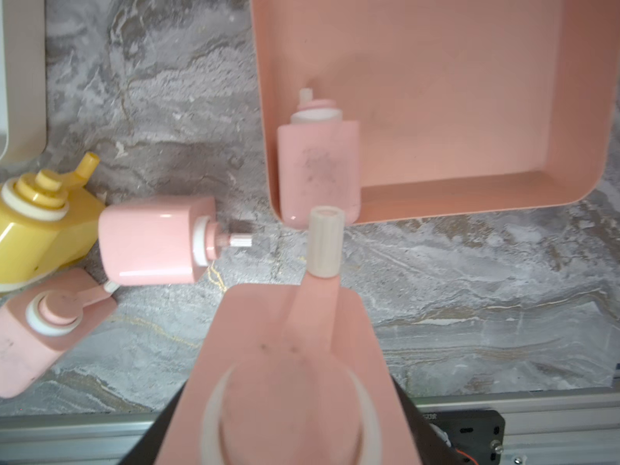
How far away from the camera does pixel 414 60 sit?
23.5 centimetres

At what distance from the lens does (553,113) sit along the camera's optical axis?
0.25 meters

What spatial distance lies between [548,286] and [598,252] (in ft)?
0.19

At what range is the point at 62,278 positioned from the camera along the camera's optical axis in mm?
215

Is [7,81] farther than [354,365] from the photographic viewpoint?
Yes

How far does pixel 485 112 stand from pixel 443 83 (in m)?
0.05

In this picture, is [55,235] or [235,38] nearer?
[55,235]

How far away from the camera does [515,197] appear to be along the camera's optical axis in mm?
249

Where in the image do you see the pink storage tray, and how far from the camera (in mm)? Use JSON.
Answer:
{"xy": [457, 120], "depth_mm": 250}

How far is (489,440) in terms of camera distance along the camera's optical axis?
1.095 ft

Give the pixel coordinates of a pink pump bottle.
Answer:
(287, 375)

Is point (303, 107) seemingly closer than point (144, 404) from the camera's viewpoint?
Yes

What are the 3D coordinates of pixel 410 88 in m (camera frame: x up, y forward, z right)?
(0.121, 0.240, 0.089)

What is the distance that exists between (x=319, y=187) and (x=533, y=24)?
0.25 metres

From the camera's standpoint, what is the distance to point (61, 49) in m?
0.20

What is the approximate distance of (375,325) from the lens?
0.941 ft

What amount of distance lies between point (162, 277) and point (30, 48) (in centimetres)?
20.3

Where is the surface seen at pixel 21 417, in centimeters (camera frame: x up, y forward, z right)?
(-19.5, 27.0, -32.5)

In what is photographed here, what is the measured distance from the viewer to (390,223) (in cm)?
26.6
